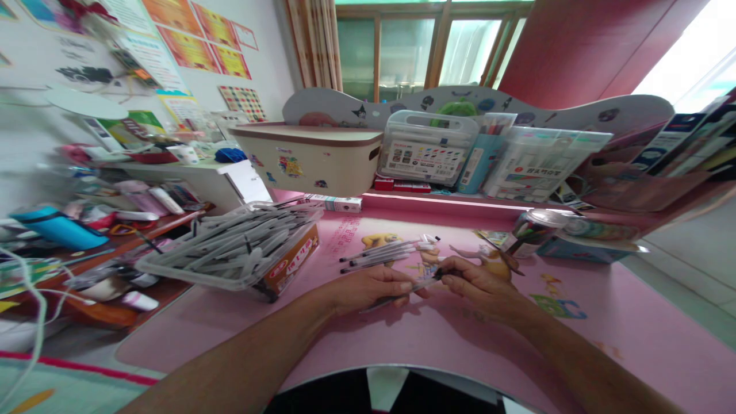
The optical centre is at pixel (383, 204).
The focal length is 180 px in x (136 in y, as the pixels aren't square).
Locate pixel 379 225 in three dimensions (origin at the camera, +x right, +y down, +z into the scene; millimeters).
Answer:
(-10, 76, 477)

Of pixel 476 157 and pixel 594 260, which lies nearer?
pixel 476 157

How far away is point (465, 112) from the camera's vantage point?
13.12 inches

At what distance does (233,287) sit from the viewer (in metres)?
0.20

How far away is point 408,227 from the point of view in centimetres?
47.2

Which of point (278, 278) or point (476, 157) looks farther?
point (476, 157)

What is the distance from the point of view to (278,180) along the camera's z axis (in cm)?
32.5

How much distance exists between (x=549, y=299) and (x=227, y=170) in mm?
1086

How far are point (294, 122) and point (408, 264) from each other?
1.593 ft

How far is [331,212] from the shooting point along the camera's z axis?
53.6 centimetres

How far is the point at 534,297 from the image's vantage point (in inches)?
12.14

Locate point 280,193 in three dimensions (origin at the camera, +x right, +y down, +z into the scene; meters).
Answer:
(-0.251, -0.036, 0.436)

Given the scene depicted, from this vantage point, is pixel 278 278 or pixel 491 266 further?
pixel 491 266

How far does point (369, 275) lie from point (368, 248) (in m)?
0.16

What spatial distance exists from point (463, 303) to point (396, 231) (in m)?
0.23

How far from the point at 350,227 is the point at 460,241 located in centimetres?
27.7

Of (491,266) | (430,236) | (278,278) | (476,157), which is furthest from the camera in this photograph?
(430,236)

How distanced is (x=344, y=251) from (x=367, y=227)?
0.352 feet

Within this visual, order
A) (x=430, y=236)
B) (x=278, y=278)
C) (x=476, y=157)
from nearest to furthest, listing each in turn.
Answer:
(x=278, y=278), (x=476, y=157), (x=430, y=236)

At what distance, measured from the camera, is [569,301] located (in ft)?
1.00

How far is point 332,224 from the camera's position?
1.578 ft

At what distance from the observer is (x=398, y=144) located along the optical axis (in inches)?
13.28

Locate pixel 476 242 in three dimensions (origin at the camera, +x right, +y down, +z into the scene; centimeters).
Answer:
(22.3, 12.3, 42.6)
